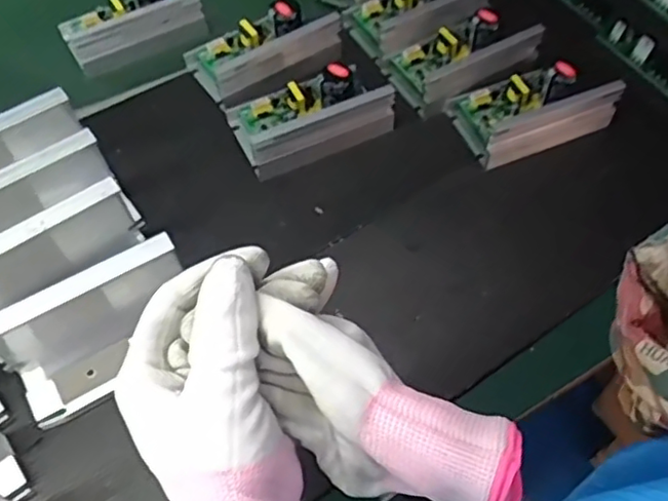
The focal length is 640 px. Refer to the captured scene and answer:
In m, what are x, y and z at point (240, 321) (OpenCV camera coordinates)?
(-0.036, 0.028, 0.253)

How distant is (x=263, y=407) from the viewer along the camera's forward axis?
262 millimetres

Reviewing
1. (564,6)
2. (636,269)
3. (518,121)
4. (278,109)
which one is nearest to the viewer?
(636,269)

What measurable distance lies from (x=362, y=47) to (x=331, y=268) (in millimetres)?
389

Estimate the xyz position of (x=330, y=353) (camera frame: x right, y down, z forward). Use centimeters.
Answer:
(-0.1, 4.2, 26.4)

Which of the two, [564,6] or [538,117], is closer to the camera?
[538,117]

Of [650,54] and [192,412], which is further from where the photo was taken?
[650,54]

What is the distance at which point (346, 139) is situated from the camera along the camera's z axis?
552mm

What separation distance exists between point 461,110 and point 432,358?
233mm

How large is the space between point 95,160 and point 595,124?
16.56 inches

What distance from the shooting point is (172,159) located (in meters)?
0.574

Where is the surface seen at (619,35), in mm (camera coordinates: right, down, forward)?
(276, -208, 600)

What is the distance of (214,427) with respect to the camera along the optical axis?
0.835 feet

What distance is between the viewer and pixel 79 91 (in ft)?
2.123

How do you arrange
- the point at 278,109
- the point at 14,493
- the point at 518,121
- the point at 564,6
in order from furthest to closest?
the point at 564,6 > the point at 278,109 > the point at 518,121 > the point at 14,493

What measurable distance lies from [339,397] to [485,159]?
1.117 ft

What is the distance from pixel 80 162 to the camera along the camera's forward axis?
1.699ft

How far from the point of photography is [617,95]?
530 mm

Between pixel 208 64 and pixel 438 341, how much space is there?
0.338 m

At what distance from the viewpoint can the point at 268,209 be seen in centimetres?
53.3

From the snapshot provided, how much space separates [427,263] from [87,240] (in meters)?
0.267

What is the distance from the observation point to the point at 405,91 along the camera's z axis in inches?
23.34
